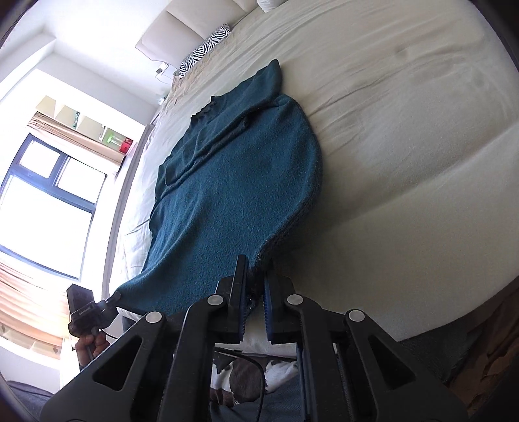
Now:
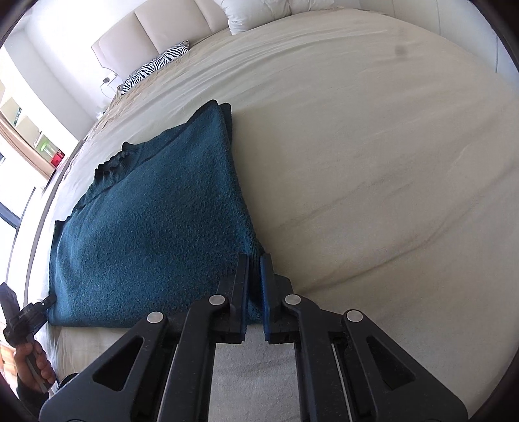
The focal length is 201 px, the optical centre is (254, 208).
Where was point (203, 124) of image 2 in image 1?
[264, 72]
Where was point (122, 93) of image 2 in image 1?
[181, 77]
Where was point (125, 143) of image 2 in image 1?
[212, 97]
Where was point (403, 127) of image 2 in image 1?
[361, 49]
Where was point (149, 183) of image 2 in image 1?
[240, 103]
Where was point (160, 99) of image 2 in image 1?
[226, 69]
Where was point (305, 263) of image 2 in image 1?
[315, 103]
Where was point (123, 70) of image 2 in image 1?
[174, 59]
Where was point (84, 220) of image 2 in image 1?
[192, 141]
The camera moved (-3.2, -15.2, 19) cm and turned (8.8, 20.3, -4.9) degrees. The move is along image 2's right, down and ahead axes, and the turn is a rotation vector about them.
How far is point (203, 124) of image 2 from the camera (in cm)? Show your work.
Same point in image 1: (264, 72)
Lens distortion: too large to triangulate
Depth by eye ≈ 24.4 cm
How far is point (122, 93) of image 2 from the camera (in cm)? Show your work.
Same point in image 1: (181, 77)
Lens distortion: too large to triangulate
Depth by eye ≈ 112.3 cm
